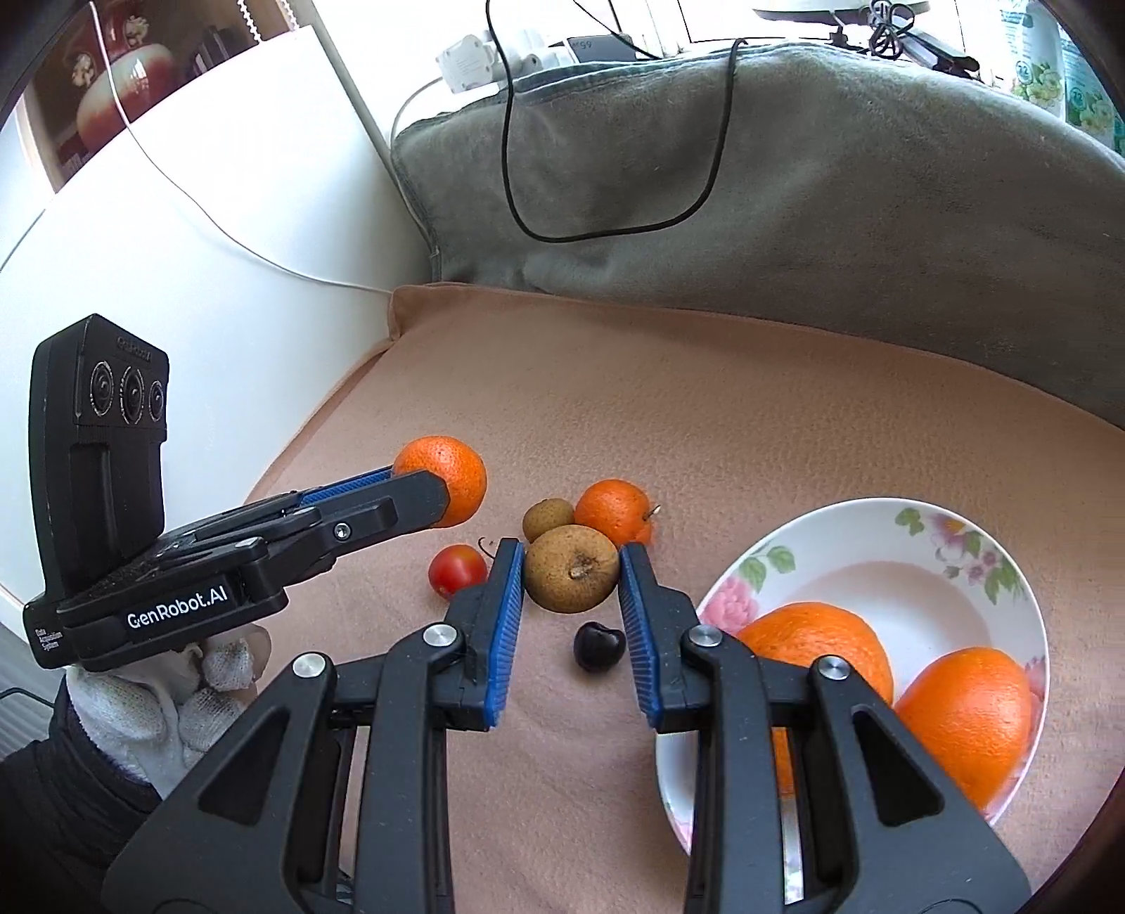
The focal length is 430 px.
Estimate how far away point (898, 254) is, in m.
0.162
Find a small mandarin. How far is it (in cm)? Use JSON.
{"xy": [614, 512], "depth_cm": 19.4}
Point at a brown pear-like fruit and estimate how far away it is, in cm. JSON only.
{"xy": [571, 569], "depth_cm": 10.8}
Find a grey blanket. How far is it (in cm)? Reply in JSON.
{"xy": [843, 210], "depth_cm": 16.5}
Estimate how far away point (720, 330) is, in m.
0.283
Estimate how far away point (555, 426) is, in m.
0.289
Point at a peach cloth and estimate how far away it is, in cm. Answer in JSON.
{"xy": [704, 394], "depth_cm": 26.3}
